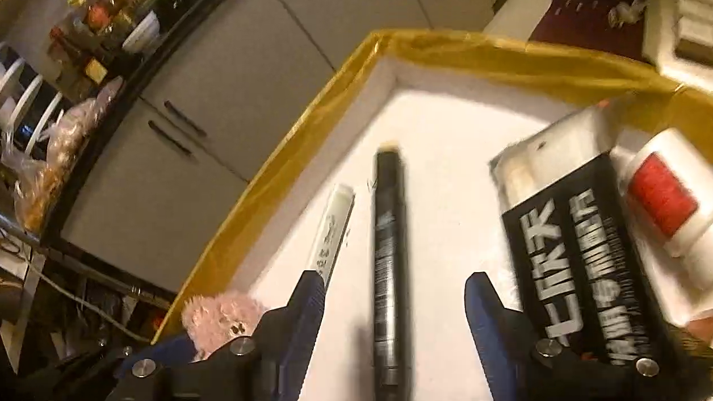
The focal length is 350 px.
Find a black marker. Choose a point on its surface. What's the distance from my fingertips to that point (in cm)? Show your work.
Where the fingertips would meet: pixel (395, 284), depth ≈ 12.9 cm
Black marker: pixel (390, 297), depth ≈ 14.0 cm
Forward = object depth − fingertip depth = 14.0 − 12.9 = 1.1 cm
Right of the fingertips ≈ -0.2 cm
Down from the fingertips ≈ 0.9 cm
Total distance = √(forward² + right² + down²) = √(1.1² + (-0.2)² + 0.9²) = 1.4 cm
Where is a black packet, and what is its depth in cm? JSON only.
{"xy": [586, 268], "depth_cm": 8.5}
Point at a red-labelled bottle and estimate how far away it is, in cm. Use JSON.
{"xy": [676, 200], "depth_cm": 8.8}
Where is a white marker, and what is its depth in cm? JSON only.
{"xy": [333, 232], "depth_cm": 18.2}
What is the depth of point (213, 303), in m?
0.155
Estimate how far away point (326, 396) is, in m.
0.139
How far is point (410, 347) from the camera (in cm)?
13.2
